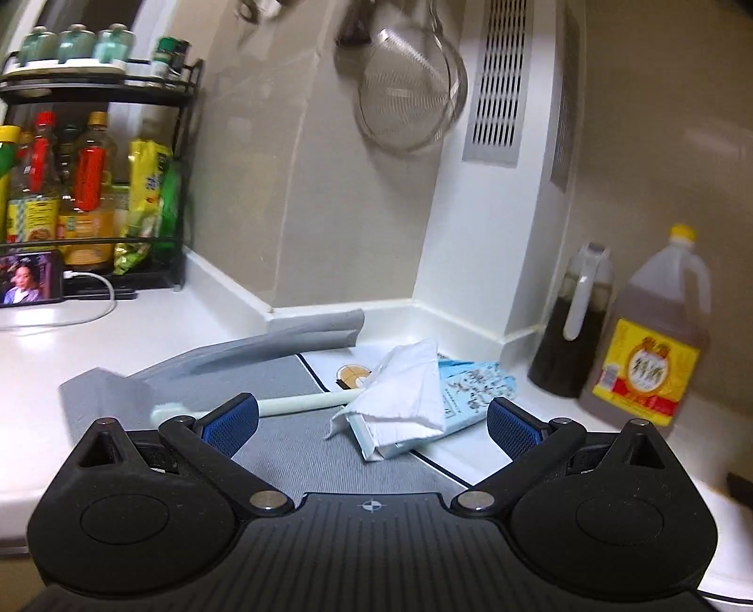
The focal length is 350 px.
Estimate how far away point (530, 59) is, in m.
0.332
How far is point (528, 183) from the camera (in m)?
0.371
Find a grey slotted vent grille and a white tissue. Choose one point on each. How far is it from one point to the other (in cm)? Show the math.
Grey slotted vent grille: at (498, 102), depth ~ 37.7 cm
White tissue: at (401, 404), depth ~ 24.1 cm
Difference in the image plane ~ 37.0 cm
Depth difference = 37.7 - 24.1 = 13.6 cm
Total distance = sqrt(difference in the image plane**2 + depth difference**2) = sqrt(37.0**2 + 13.6**2) = 39.4 cm
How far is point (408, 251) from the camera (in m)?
0.467
